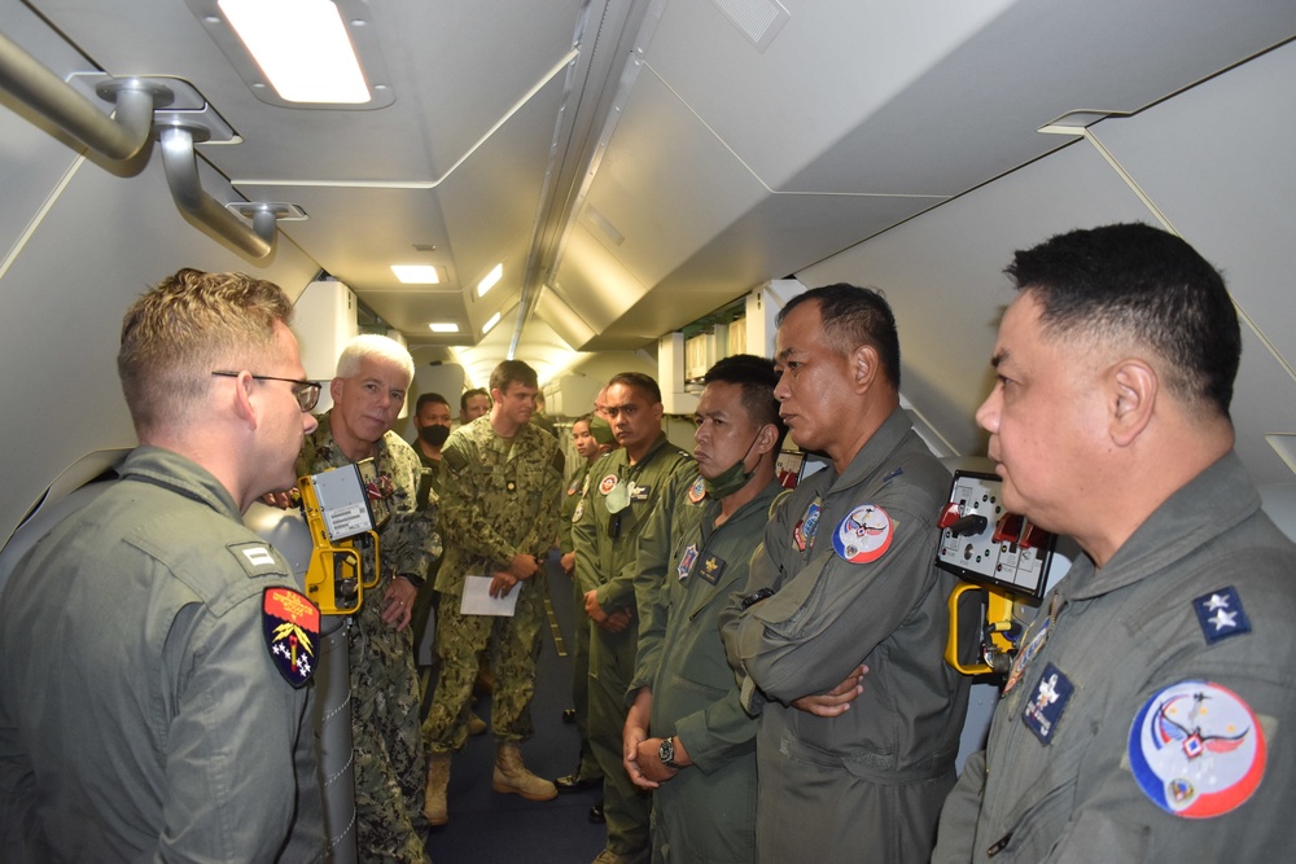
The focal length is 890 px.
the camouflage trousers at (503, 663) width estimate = 0.40 m
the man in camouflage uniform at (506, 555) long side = 1.84 m
